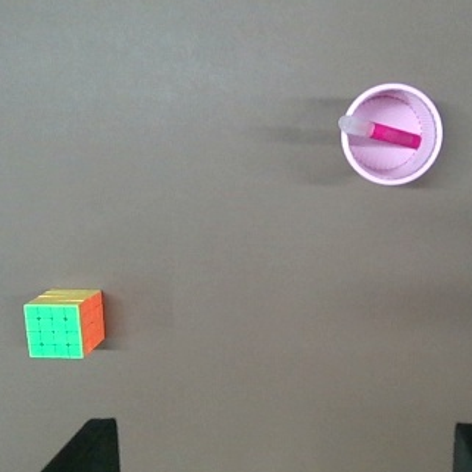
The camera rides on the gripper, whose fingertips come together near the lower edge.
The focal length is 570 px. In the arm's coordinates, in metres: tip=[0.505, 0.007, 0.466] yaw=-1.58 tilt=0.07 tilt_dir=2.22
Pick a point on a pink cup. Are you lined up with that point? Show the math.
Pink cup: at (391, 177)
Going straight down, the gripper lands at: (336, 242)
Gap right in the image ≈ 0.056 m
Gap up in the image ≈ 0.073 m
Image right, in the arm's axes = (cos(yaw), sin(yaw)) = (cos(-1.58), sin(-1.58)) = (-0.009, -1.000)
Image up, in the arm's axes = (-sin(yaw), cos(yaw)) = (1.000, -0.009)
Move = gap right × image right + gap up × image up = 0.056 × (-0.009, -1.000) + 0.073 × (1.000, -0.009) = (0.072, -0.057) m
Goal = tip + move = (0.505, 0.007) + (0.072, -0.057) = (0.577, -0.050) m
Distance to move = √(0.072² + (-0.057)²) = 0.092 m
Lined up (within 0.02 m)? 0.092 ≥ 0.02, so no
